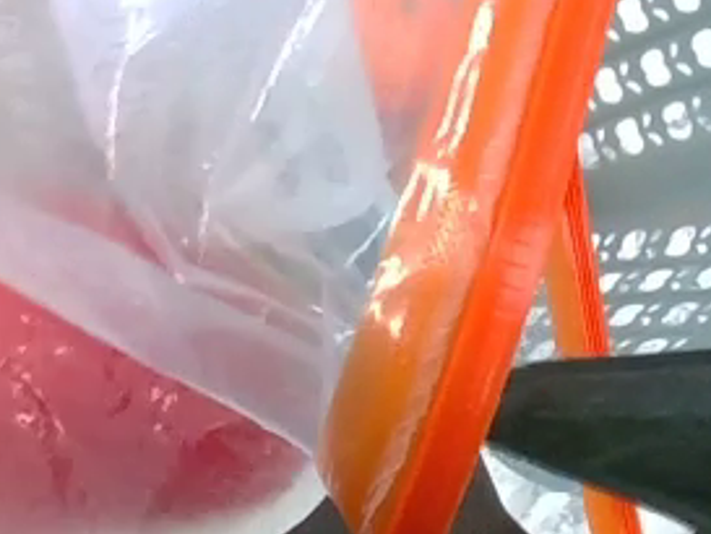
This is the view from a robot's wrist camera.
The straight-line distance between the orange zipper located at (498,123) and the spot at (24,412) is 0.226 metres.
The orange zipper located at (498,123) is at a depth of 0.091 metres.
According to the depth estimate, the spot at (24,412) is 0.286 metres from the camera.
